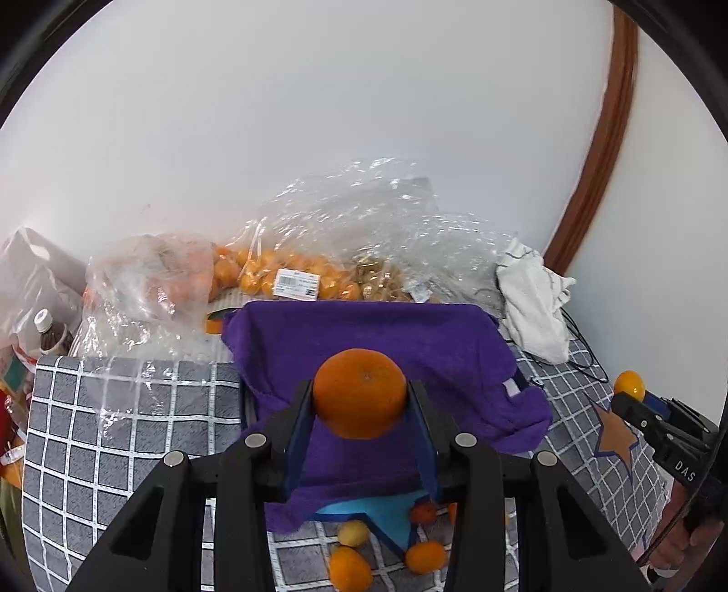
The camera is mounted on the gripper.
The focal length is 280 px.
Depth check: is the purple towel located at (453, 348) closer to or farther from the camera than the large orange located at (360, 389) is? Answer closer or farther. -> farther
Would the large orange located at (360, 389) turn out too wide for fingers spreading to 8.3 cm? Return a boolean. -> false
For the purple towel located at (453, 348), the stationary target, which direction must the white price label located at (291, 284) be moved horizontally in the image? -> right
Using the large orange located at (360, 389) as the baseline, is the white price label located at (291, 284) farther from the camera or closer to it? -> farther
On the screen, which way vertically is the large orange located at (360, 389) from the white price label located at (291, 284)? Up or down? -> down
